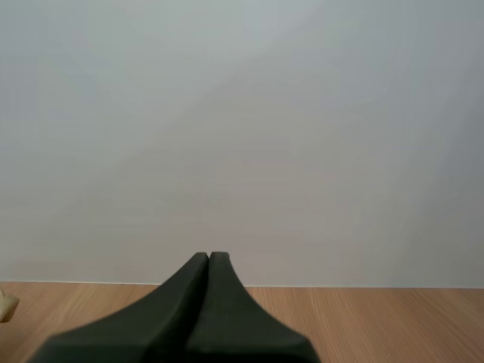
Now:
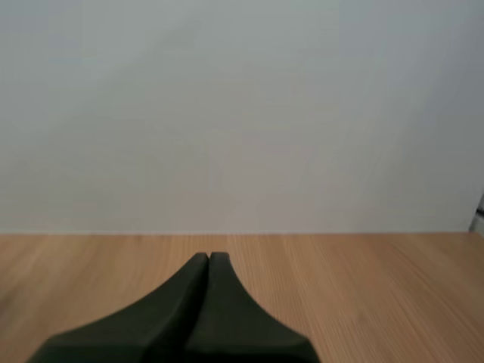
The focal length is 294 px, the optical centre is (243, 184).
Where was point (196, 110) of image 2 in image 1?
[223, 165]
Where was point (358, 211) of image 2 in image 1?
[385, 262]
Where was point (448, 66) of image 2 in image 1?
[467, 121]
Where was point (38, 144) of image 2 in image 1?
[79, 197]
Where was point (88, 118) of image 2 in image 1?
[125, 174]
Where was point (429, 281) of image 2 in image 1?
[471, 343]
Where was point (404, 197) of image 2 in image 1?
[433, 247]
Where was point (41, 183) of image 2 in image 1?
[79, 233]
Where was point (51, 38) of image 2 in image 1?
[100, 107]
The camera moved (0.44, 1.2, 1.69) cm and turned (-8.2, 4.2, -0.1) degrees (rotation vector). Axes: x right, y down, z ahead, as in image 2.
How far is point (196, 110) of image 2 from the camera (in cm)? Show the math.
Match in image 1: (223, 165)
Lens distortion: small
With the camera's turn undone = (223, 165) rotated by (8.2, -4.2, 0.1) degrees = (201, 122)
Disparity in y = 122 - 110 = 12 px
Pixels from centre = 122 - 184 = -62 px
Depth = (focal length · move down - pixels from centre · move ahead) / disparity = (294 · 1.2 - (-62) · 1.69) / 12 = (352.8 - (-104.78)) / 12 = 457.58 / 12 = 38.1 cm
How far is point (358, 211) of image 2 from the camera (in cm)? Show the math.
Match in image 1: (385, 262)
Lens distortion: small
With the camera's turn undone = (385, 262) rotated by (8.2, -4.2, 0.1) degrees = (356, 217)
Disparity in y = 217 - 211 = 6 px, too small to triangulate
Depth by eye ≈ 45.6 cm
